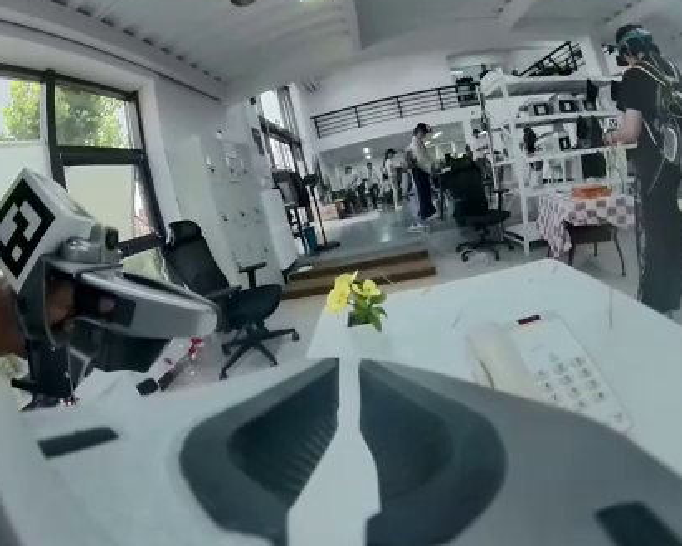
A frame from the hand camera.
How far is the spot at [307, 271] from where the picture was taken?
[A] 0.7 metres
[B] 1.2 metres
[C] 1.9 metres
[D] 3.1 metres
[D] 3.1 metres

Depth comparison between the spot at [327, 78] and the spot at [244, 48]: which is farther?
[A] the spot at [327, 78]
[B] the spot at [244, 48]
[A] the spot at [327, 78]

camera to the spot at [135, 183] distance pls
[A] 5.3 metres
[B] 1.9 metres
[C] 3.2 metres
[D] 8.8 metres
[B] 1.9 metres

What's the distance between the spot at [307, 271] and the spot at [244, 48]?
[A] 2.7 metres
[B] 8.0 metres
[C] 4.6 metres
[A] 2.7 metres

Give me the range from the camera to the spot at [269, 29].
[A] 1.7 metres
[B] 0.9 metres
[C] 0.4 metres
[A] 1.7 metres

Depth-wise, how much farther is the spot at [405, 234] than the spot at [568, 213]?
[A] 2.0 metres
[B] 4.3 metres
[A] 2.0 metres

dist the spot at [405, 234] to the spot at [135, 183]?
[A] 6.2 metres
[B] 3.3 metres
[B] 3.3 metres

